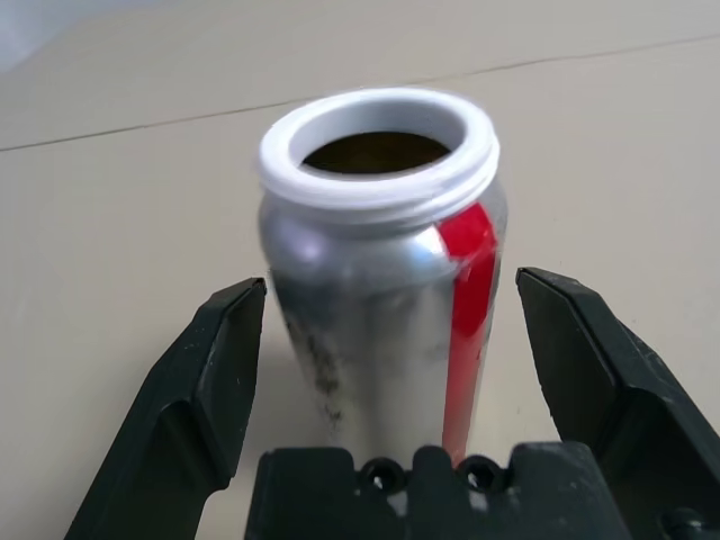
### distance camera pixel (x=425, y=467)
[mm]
61 millimeters.

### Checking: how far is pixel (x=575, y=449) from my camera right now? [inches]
2.4 inches.

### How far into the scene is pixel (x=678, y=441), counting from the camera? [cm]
6.8 centimeters.

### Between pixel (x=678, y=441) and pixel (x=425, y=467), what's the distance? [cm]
4.1 centimeters.

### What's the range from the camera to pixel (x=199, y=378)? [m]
0.081 meters.

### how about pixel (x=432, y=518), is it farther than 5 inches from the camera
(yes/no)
No.

